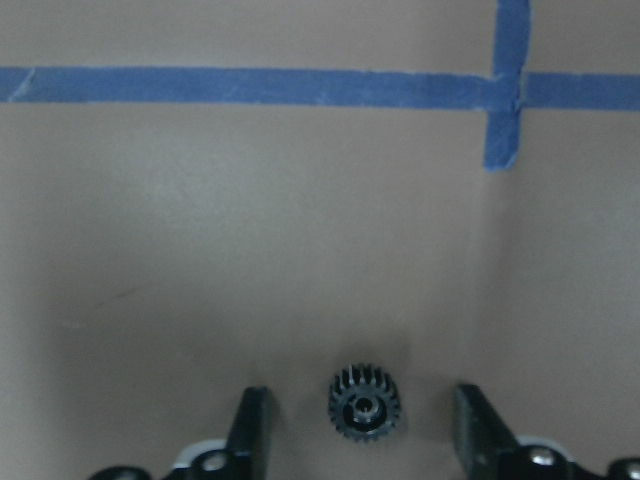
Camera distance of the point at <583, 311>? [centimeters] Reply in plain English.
The point at <583, 311> appears at a camera distance of 14.2 centimetres.
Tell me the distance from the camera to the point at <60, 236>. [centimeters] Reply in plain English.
The image puts the point at <60, 236> at a depth of 14.2 centimetres.
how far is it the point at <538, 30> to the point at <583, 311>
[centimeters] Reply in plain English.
The Euclidean distance from the point at <538, 30> to the point at <583, 311> measures 8.4 centimetres.
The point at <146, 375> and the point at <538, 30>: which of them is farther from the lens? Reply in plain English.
As for the point at <146, 375> and the point at <538, 30>, the farther away is the point at <146, 375>.
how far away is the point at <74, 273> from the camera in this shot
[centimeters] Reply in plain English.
Along the camera's viewing axis, the point at <74, 273> is 14.4 centimetres out.
